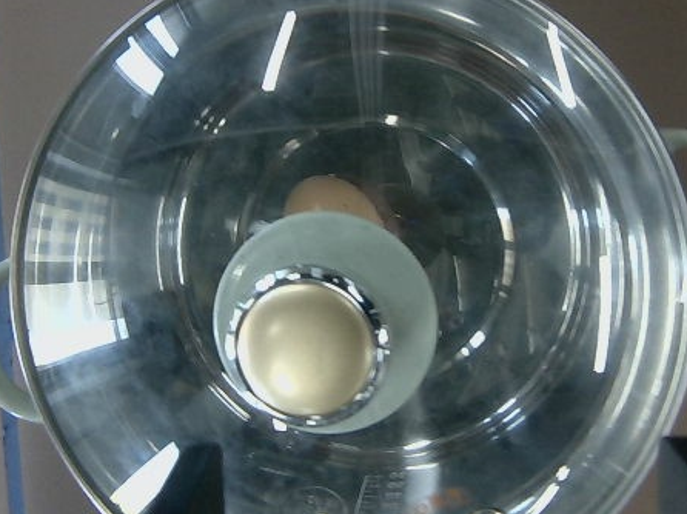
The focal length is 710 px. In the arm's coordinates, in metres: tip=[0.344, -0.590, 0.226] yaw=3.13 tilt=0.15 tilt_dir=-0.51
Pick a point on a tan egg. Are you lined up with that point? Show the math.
Tan egg: at (318, 193)
Where the gripper would land: (458, 309)
Error right in the picture ≈ -0.058 m
Error up in the picture ≈ 0.057 m
Picture right, in the arm's axes = (cos(yaw), sin(yaw)) = (cos(3.13), sin(3.13)) = (-1.000, 0.012)
Picture up, in the arm's axes = (-sin(yaw), cos(yaw)) = (-0.012, -1.000)
Move = error right × picture right + error up × picture up = -0.058 × (-1.000, 0.012) + 0.057 × (-0.012, -1.000) = (0.057, -0.058) m
Target = tip + move = (0.344, -0.590) + (0.057, -0.058) = (0.401, -0.648) m
Length of the move = √(0.057² + (-0.058)²) = 0.081 m
Lined up (within 0.02 m)? 0.081 ≥ 0.02, so no
